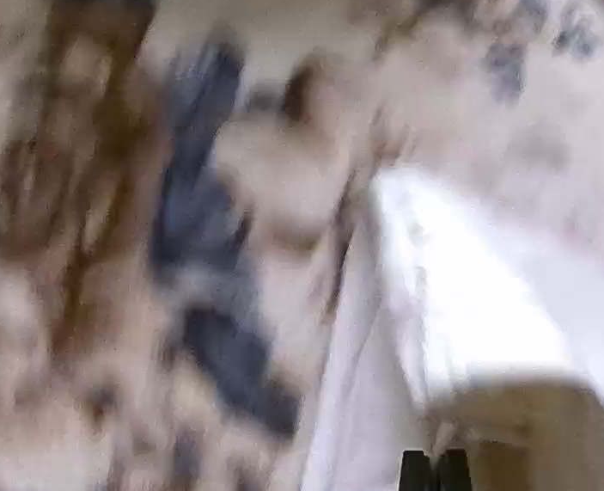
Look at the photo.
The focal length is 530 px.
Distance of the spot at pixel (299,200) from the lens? ~20 centimeters.
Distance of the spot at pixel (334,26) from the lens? ~24 centimeters.
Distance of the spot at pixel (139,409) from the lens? ~15 centimeters.
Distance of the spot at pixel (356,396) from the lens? ~18 centimeters.
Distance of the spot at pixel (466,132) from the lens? ~24 centimeters.
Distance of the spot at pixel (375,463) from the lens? ~16 centimeters.
